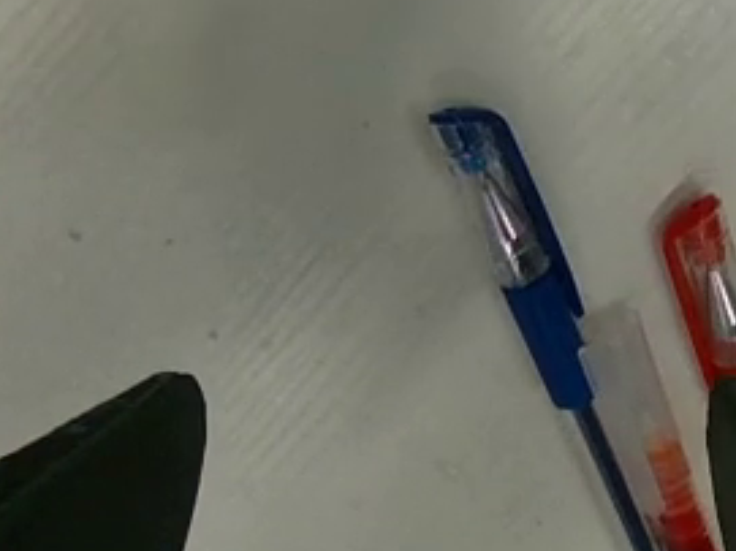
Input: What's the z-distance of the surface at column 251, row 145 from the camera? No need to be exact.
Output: I'd estimate 7in.
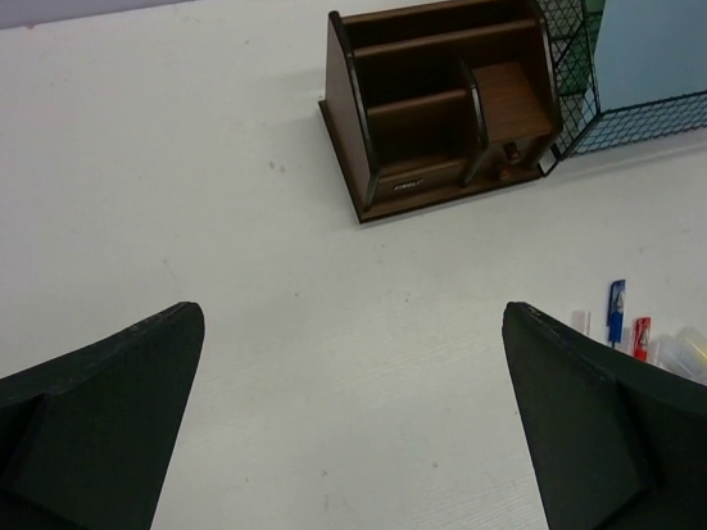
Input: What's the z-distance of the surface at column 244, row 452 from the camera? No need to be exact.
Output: I'd estimate 16in.
